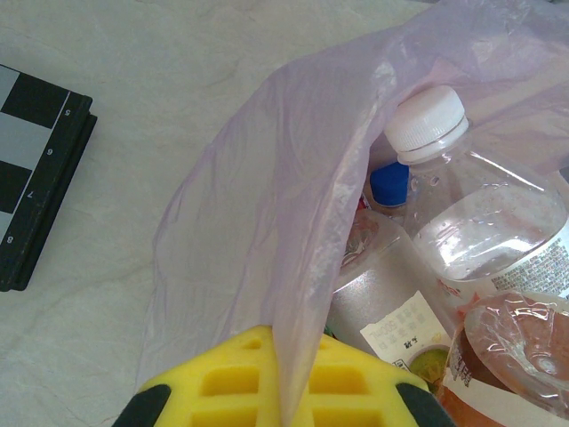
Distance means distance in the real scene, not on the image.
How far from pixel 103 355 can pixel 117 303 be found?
4.7 centimetres

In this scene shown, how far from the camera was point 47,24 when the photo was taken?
355 millimetres

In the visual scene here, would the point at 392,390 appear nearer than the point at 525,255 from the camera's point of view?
Yes

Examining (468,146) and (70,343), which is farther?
(70,343)

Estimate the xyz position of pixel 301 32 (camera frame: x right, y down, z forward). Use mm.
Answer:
(30, -247, 470)

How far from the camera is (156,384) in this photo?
0.207ft

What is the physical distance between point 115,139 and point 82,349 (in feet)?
0.674

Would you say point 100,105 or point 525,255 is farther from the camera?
point 100,105

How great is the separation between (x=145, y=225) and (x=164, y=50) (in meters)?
0.203

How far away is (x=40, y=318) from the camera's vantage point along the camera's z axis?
30.8 centimetres

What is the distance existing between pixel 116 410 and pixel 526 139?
376mm

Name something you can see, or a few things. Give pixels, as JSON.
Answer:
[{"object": "thin lilac bag", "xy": [267, 213]}, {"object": "blue-capped bottle", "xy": [388, 184]}, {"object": "clear white-capped bottle", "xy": [484, 209]}]

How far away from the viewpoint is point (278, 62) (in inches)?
17.61

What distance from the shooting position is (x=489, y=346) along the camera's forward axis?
146 millimetres

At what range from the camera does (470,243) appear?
150mm

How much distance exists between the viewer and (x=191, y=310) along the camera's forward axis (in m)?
0.346

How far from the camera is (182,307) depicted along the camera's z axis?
34.7cm

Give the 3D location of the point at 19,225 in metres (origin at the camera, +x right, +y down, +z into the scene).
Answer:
(-0.212, 0.009, 0.281)
